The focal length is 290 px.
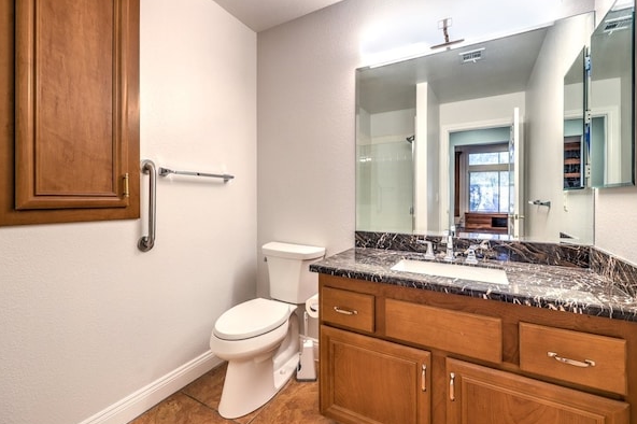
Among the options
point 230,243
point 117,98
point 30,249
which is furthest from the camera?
point 230,243

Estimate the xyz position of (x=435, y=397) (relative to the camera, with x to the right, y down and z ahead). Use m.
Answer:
(0.46, 0.73, 1.13)

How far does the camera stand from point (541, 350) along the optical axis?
0.95 m

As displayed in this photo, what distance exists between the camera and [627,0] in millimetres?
1030

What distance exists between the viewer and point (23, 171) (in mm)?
1142

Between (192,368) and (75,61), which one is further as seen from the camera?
(192,368)

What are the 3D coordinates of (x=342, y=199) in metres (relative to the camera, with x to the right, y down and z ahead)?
(0.16, -0.08, 1.95)

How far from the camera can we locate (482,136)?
160 centimetres

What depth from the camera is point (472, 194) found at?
162cm

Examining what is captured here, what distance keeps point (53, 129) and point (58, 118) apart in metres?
0.05

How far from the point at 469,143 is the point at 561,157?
1.34ft

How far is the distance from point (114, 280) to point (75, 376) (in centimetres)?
44

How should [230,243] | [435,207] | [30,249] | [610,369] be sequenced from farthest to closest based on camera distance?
[230,243]
[435,207]
[30,249]
[610,369]

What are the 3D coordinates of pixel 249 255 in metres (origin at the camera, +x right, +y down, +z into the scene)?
(-0.55, 0.35, 2.28)

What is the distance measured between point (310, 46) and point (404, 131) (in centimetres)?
91

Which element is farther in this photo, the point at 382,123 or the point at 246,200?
the point at 246,200

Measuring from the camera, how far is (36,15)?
3.85 ft

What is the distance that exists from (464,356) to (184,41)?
7.24 ft

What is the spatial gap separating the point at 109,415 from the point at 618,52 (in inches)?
105

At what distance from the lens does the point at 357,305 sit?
50.3 inches

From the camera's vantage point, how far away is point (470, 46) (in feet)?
5.25

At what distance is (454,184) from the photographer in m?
1.66
